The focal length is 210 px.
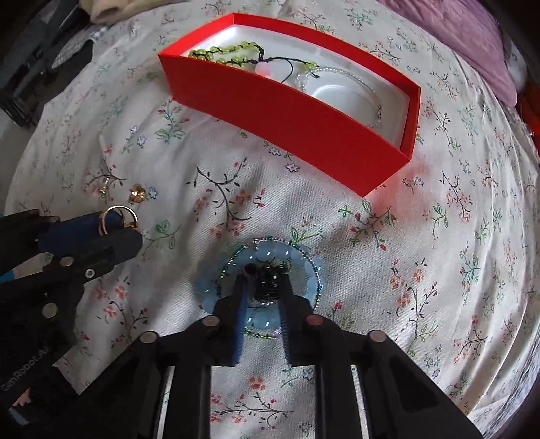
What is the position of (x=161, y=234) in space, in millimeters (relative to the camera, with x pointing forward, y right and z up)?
(127, -69, -4)

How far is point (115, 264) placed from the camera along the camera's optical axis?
8.6 cm

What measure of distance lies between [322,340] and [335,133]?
0.322ft

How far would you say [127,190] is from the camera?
13.1cm

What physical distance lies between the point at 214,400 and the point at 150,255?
0.358 feet

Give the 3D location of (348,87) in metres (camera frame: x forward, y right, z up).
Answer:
(0.117, 0.062, 0.103)

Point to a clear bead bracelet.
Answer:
(341, 72)

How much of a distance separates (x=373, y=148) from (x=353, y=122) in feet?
0.058

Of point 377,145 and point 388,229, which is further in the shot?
point 388,229

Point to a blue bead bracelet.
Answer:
(303, 270)

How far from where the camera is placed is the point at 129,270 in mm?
121

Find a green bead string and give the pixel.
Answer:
(222,52)

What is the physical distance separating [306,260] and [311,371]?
7.4cm

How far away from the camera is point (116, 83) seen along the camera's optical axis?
156 millimetres

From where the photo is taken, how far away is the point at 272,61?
0.379 ft

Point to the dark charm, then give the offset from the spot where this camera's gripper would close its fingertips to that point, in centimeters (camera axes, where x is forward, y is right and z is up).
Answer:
(268, 280), offset (-1.0, 0.1, 0.6)

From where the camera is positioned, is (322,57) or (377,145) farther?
(322,57)

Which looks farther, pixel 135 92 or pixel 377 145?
pixel 135 92

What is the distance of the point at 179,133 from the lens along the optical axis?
14.1 centimetres

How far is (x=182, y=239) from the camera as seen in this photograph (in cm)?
12.7

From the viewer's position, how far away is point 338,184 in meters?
0.134
